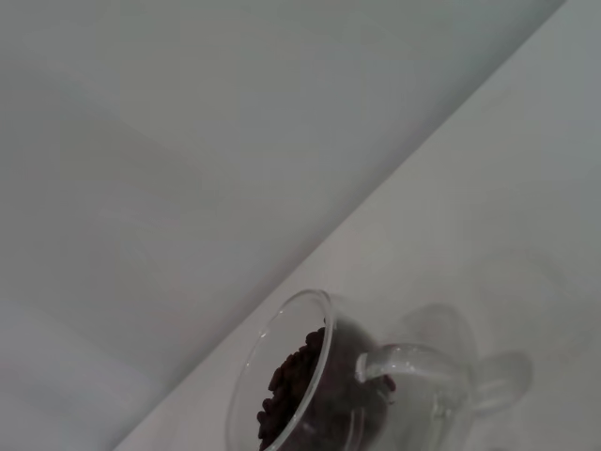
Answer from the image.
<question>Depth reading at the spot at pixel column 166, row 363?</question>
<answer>634 mm</answer>
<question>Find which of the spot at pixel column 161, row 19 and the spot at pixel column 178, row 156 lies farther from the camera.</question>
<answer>The spot at pixel column 178, row 156</answer>
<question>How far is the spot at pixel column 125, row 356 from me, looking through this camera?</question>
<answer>623 mm</answer>
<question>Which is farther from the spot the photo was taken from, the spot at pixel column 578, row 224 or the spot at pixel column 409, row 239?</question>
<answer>The spot at pixel column 409, row 239</answer>
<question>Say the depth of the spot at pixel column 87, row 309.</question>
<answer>579 mm</answer>
